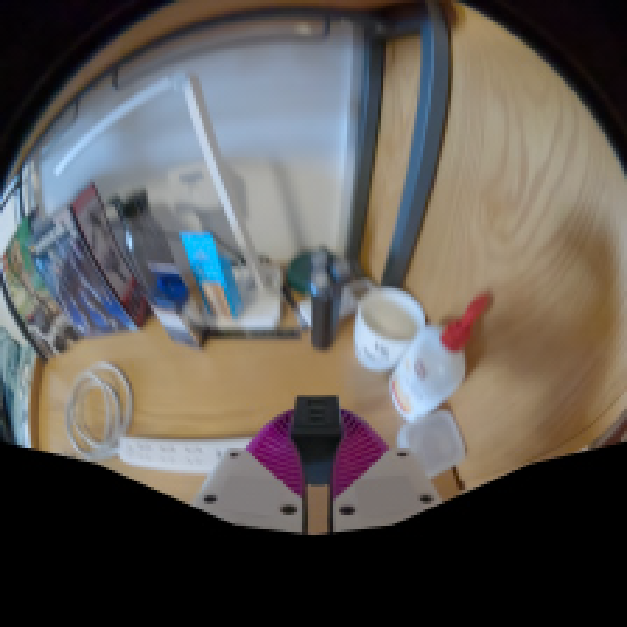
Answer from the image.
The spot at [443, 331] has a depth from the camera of 0.215 metres.
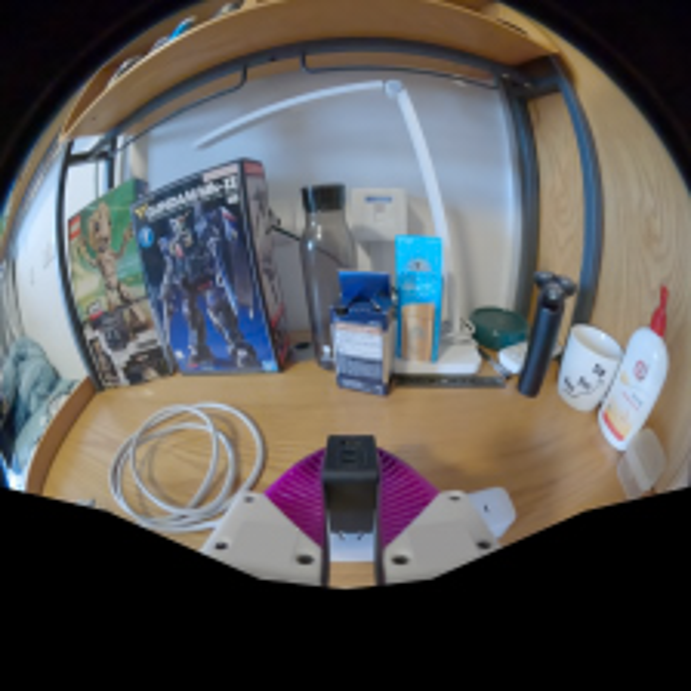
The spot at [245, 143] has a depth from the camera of 0.365 metres.
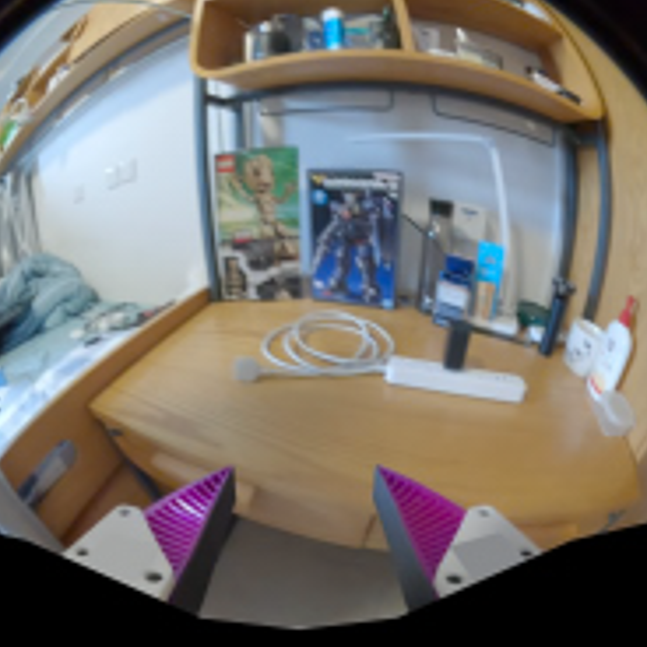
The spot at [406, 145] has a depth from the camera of 0.653 metres.
